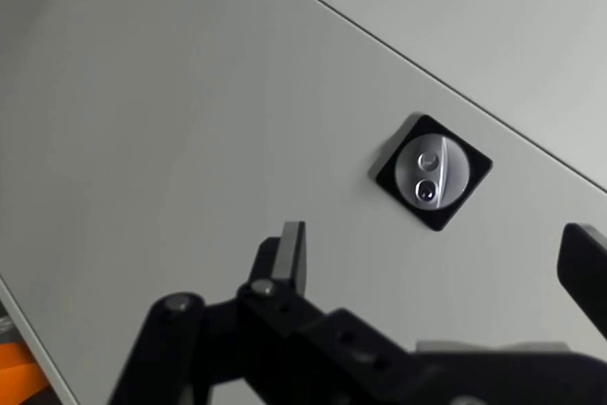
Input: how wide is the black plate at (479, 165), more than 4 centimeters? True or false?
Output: true
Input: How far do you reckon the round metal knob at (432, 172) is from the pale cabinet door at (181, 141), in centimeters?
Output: 34.2 centimeters
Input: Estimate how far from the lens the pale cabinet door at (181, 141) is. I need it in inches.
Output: 24.5 inches
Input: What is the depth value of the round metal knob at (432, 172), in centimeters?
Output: 47.4 centimeters
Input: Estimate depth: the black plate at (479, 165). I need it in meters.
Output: 0.467 meters
